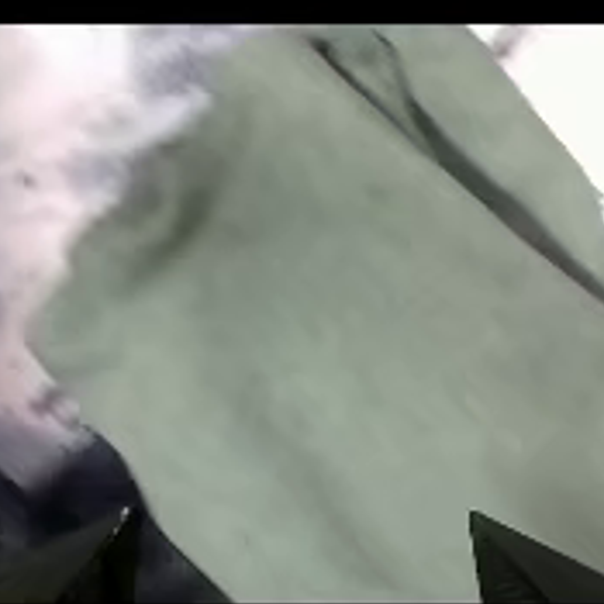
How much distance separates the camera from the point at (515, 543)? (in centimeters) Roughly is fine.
It's 17 cm away.
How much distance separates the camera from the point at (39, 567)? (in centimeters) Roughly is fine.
It's 14 cm away.
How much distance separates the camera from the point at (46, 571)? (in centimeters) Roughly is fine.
It's 14 cm away.
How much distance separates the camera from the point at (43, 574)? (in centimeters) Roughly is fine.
It's 14 cm away.
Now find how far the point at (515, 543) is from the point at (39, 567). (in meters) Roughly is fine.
Around 0.10 m.
